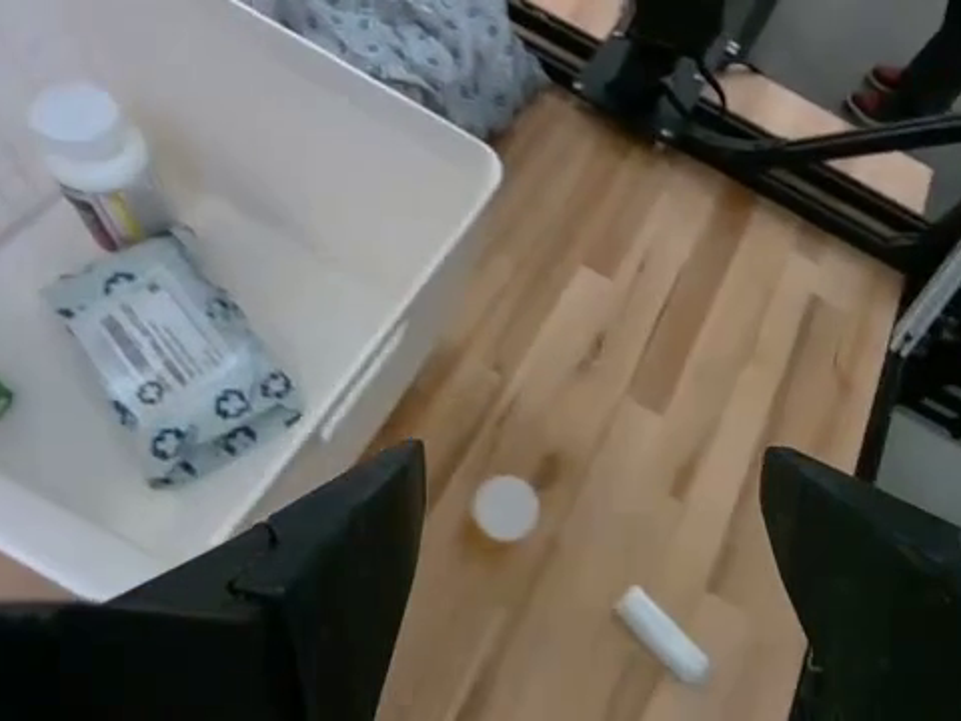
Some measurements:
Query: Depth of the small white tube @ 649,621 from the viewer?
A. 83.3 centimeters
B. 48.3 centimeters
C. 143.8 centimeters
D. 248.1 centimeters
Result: B
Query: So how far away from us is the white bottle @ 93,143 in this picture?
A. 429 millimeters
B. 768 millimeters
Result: A
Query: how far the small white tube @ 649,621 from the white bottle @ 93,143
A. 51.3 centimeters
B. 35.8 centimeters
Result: A
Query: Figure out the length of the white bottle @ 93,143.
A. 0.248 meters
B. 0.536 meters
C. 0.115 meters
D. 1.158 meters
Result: C
